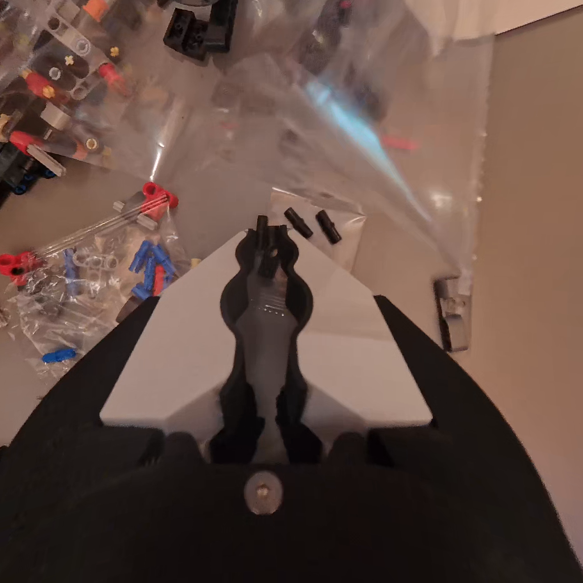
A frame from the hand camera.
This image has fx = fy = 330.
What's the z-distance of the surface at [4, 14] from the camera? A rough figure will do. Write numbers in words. Eleven centimetres.
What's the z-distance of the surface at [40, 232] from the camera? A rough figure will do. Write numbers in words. Sixteen centimetres.
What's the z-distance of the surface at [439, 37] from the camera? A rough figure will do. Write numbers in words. Fourteen centimetres.
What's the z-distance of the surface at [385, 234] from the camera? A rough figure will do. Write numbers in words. Fifteen centimetres.
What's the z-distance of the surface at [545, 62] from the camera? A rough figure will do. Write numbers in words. Fourteen centimetres.
